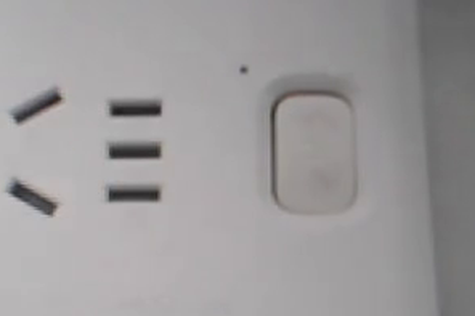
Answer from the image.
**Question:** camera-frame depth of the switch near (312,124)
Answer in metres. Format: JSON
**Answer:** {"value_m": 0.111}

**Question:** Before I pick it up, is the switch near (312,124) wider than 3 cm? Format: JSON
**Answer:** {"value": false}

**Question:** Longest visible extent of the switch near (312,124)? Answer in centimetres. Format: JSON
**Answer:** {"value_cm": 1.7}

